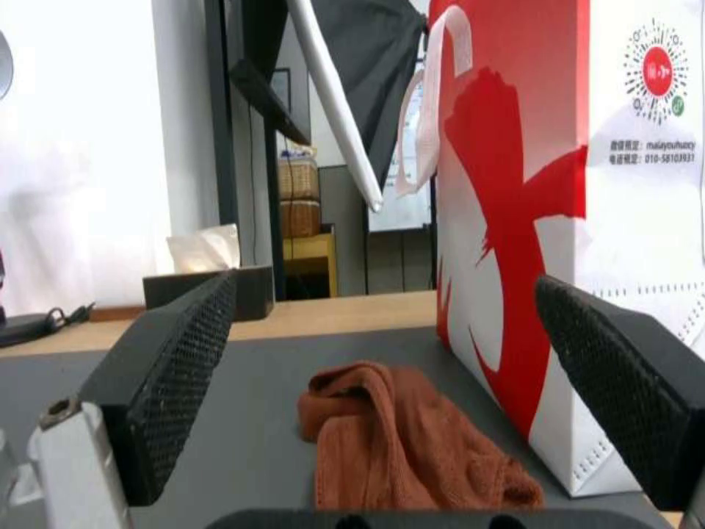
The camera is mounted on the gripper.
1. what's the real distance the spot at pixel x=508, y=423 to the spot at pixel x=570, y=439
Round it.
8 cm
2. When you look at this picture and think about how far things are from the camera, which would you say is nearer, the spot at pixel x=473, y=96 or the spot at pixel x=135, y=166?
the spot at pixel x=473, y=96
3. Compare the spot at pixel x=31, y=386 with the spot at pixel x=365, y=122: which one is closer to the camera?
the spot at pixel x=31, y=386
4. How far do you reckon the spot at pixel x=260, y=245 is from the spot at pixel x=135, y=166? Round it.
43 cm
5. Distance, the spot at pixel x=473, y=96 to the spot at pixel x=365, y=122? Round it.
76 cm
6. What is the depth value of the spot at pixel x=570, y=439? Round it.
25 cm
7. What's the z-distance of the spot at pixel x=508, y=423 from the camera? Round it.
33 cm
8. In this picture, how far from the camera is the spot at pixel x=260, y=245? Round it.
123 cm
